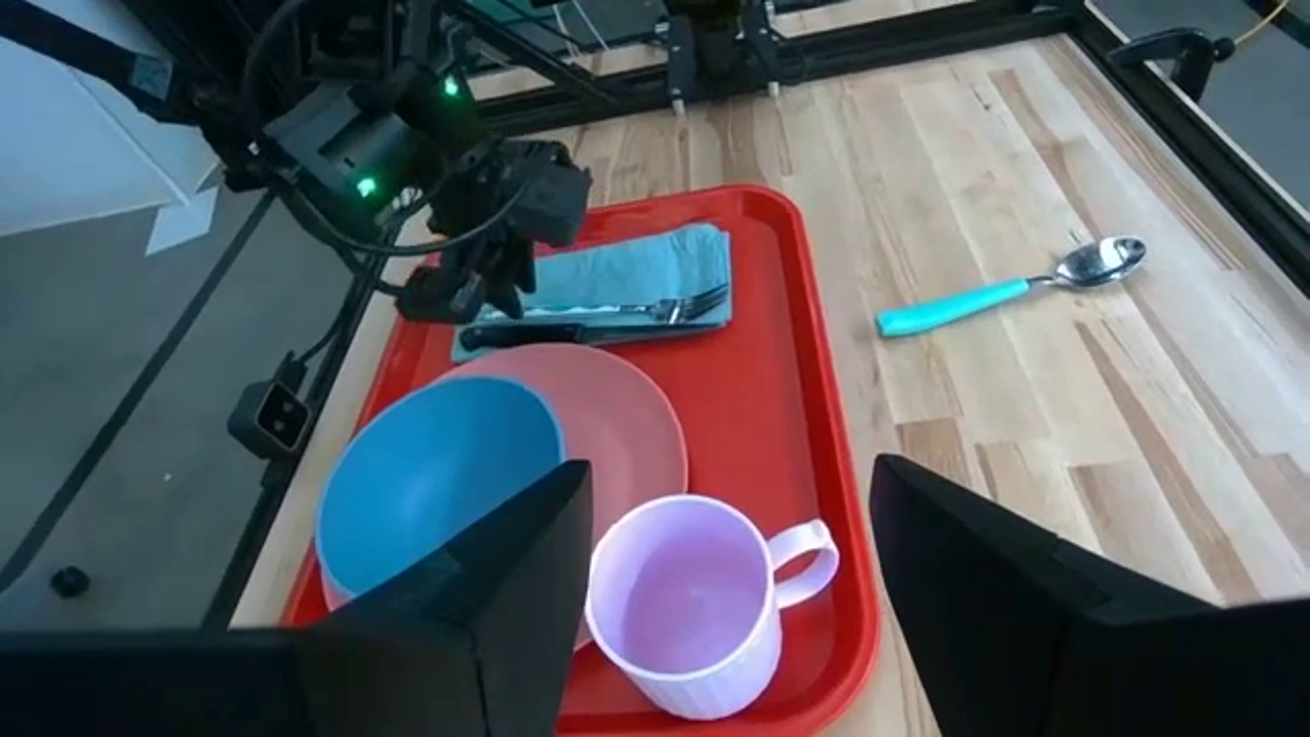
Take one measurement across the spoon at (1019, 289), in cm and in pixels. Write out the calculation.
Real span ≈ 20.4 cm
Edges: (883, 335), (1145, 248)
Apparent span = √((1145 − 883)² + (335 − 248)²) = 276 px
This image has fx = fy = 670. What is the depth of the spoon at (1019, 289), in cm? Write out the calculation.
Distance = focal length × real span ÷ apparent span = 670 × 20.4 ÷ 276 = 49.5 cm
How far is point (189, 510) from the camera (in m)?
1.665
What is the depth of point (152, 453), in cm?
182.9
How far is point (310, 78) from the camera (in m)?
0.352
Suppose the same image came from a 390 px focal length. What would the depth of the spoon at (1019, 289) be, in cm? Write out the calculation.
Distance = focal length × real span ÷ apparent span = 390 × 20.4 ÷ 276 = 28.8 cm
